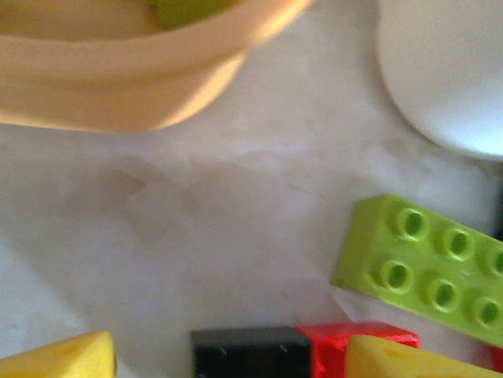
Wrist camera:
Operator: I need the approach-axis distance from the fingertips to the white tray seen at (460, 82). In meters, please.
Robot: 0.033
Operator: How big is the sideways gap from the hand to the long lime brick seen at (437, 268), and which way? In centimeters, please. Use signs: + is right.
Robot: +6.2
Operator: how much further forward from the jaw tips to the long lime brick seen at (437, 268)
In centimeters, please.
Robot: 2.1
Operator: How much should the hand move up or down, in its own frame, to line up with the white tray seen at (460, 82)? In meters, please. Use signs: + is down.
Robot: -0.064
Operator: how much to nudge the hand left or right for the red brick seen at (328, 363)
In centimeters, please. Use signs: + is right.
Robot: +2.8
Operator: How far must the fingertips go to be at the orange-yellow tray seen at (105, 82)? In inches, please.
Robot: 2.8
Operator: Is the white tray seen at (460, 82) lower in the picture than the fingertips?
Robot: no
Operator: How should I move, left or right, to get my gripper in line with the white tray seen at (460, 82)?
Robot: right
